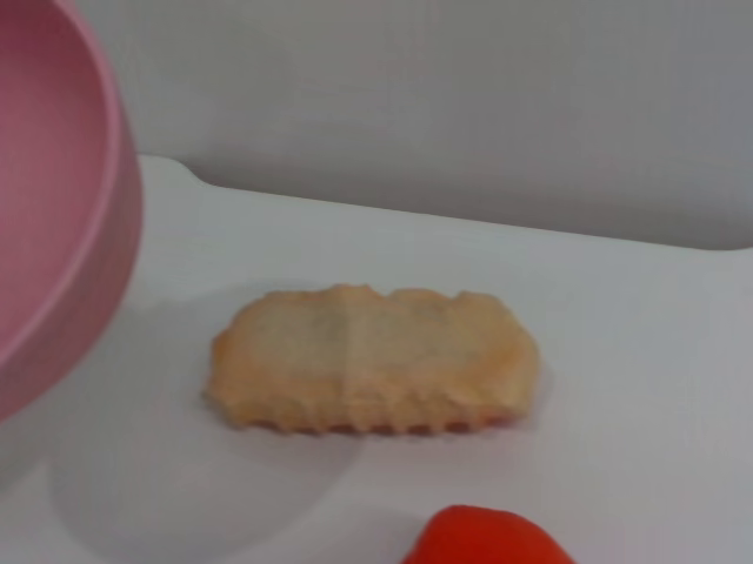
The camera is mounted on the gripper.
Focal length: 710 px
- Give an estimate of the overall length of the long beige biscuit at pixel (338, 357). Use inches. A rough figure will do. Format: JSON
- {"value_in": 5}
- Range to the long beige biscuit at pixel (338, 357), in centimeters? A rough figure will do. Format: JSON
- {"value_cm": 29}
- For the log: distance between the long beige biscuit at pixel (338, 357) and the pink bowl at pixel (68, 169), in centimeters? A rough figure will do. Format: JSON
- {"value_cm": 12}
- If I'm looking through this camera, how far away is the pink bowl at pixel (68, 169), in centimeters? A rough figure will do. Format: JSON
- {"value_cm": 22}
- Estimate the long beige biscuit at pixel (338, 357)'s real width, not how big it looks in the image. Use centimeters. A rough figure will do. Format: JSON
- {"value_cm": 6}
